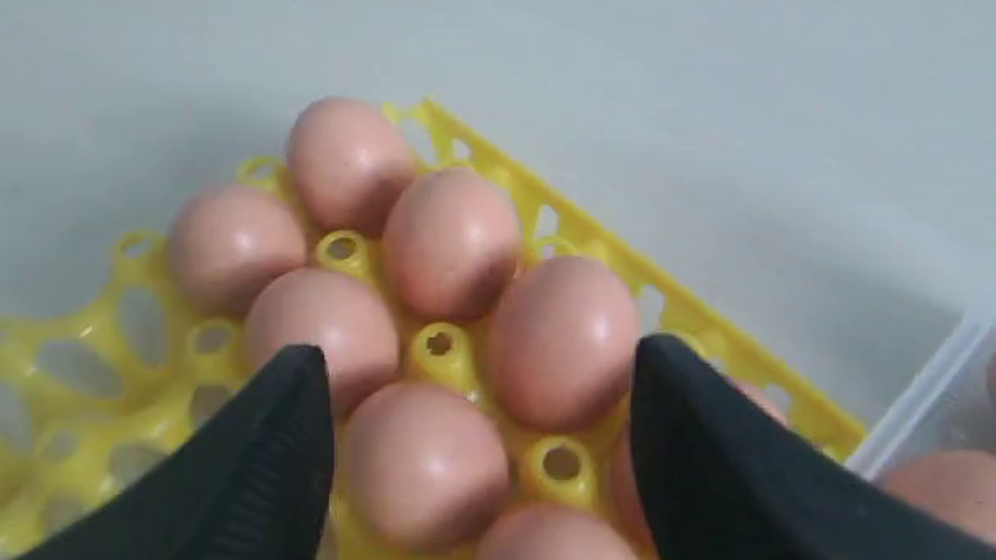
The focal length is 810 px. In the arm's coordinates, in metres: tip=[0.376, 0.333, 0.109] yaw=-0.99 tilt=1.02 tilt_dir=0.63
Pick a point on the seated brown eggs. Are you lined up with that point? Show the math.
Seated brown eggs: pixel (561, 336)
Where the gripper would land if lowered straight down: (498, 542)
Error right in the picture ~ 0.017 m
Error up in the picture ~ 0.048 m
Picture right, in the arm's axes = (cos(yaw), sin(yaw)) = (cos(-0.99), sin(-0.99)) = (0.549, -0.836)
Picture up, in the arm's axes = (-sin(yaw), cos(yaw)) = (0.836, 0.549)
Move = error right * picture right + error up * picture up = 0.017 * (0.549, -0.836) + 0.048 * (0.836, 0.549) = (0.049, 0.012) m
Target = tip + move = (0.376, 0.333) + (0.049, 0.012) = (0.425, 0.345) m
Length of the move = sqrt(0.049**2 + 0.012**2) = 0.050 m
Lined up (within 0.02 m)? 0.050 >= 0.02, so no
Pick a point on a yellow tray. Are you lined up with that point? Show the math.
Yellow tray: pixel (45, 385)
Where the gripper would land if lowered straight down: (498, 542)
Error right in the picture ~ -0.136 m
Error up in the picture ~ 0.052 m
Picture right, in the arm's axes = (cos(yaw), sin(yaw)) = (cos(-0.99), sin(-0.99)) = (0.549, -0.836)
Picture up, in the arm's axes = (-sin(yaw), cos(yaw)) = (0.836, 0.549)
Move = error right * picture right + error up * picture up = -0.136 * (0.549, -0.836) + 0.052 * (0.836, 0.549) = (-0.031, 0.142) m
Target = tip + move = (0.376, 0.333) + (-0.031, 0.142) = (0.345, 0.475) m
Length of the move = sqrt((-0.031)**2 + 0.142**2) = 0.145 m
Lined up (within 0.02 m)? 0.145 >= 0.02, so no
